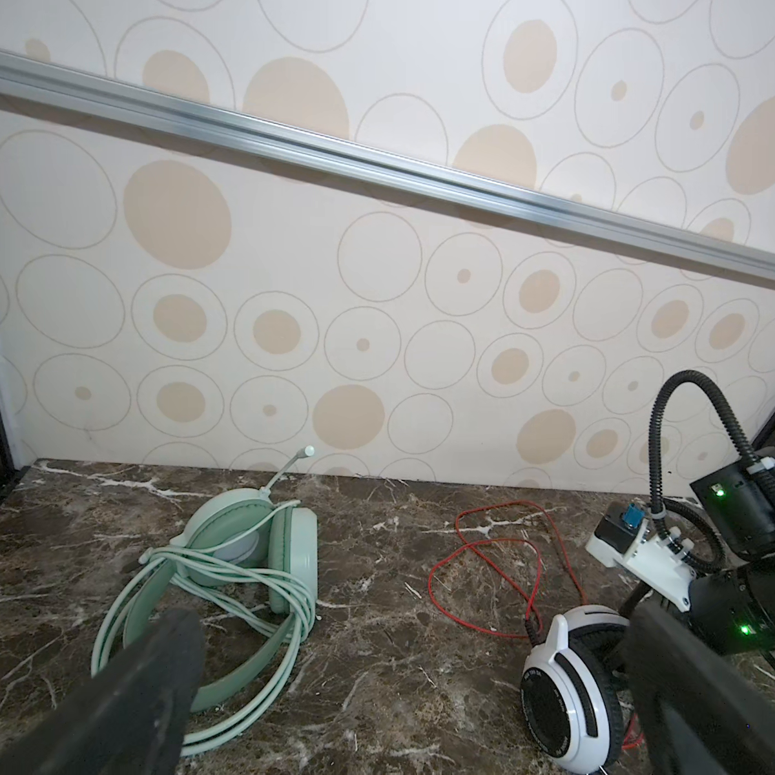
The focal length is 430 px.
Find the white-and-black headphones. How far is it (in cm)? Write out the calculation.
Position in the image: (574, 717)
Edges: (520, 687), (615, 690)
Span in pixels = √((615 − 520)² + (690 − 687)²) = 95 px
Real span ≈ 8.9 cm
Depth = focal length × real span ÷ span in pixels = 430 × 8.9 ÷ 95 = 40.3 cm
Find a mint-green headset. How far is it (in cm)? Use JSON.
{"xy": [247, 539], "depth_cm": 44.9}
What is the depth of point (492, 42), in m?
0.44
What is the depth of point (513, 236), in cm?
54.7
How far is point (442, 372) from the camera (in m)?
0.63
